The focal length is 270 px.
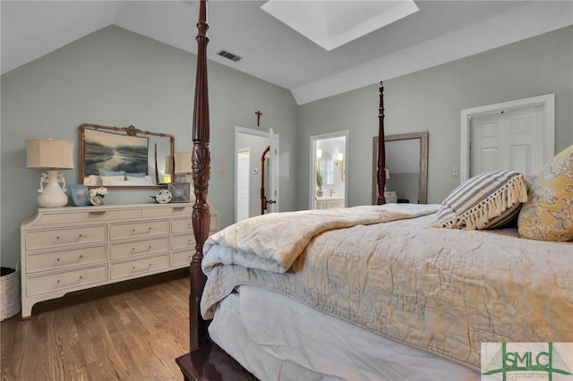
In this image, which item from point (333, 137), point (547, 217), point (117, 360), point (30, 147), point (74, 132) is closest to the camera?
point (547, 217)

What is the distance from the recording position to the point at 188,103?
3664 millimetres

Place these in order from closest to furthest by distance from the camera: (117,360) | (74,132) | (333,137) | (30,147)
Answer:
(117,360), (30,147), (74,132), (333,137)

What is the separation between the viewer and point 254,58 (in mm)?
3775

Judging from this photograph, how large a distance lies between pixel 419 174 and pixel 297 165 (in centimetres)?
216

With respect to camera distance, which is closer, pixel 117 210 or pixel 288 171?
pixel 117 210

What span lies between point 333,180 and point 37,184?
5009mm

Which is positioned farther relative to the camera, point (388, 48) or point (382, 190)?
point (388, 48)

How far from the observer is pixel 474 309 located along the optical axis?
0.62 metres

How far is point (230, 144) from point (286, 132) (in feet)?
3.94

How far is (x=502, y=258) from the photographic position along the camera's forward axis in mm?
664

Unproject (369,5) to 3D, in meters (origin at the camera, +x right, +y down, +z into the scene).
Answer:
(0.84, -1.87, 2.77)

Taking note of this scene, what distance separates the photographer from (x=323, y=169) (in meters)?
6.25

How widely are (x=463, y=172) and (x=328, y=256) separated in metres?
3.02

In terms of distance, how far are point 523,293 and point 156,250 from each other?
3085 mm

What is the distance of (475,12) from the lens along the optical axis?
2738mm

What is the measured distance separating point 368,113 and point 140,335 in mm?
3805

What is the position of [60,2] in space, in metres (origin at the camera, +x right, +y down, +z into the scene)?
(-1.65, -1.37, 2.00)

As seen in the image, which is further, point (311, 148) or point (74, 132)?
point (311, 148)

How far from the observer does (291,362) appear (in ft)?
3.21

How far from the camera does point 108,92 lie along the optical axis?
120 inches

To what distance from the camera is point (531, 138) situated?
279 centimetres

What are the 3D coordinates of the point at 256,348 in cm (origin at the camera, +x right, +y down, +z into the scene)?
(-12, 63, 110)
